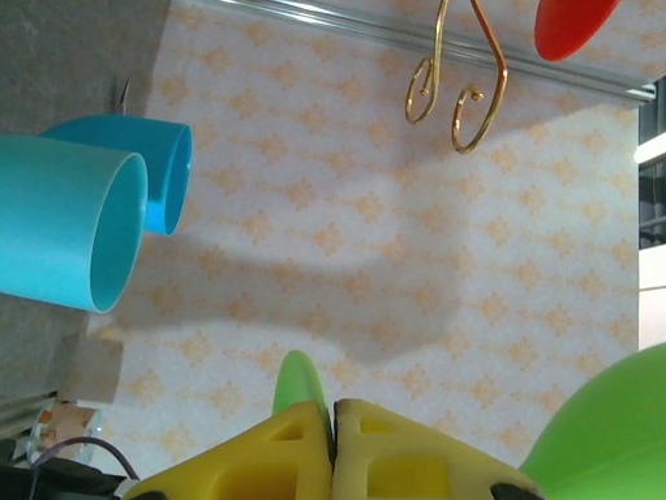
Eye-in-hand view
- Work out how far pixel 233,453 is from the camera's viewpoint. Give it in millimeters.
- 73 mm
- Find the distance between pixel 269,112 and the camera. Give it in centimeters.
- 90.9 cm
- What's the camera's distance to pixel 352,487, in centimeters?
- 6.3 cm
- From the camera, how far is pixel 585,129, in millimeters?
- 1002 mm
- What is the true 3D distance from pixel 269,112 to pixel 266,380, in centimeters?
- 46.1 cm
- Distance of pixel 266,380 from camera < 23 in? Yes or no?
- no
